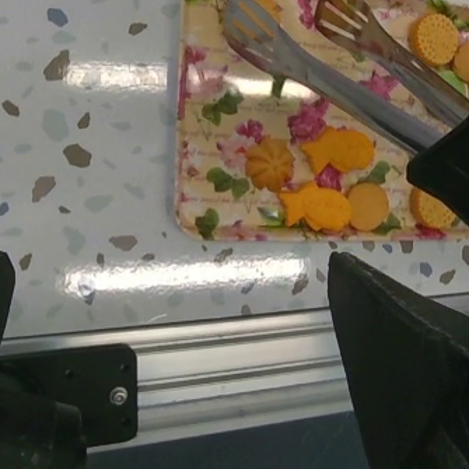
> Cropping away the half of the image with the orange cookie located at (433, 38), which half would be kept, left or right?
Left
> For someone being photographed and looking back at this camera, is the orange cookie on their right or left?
Left
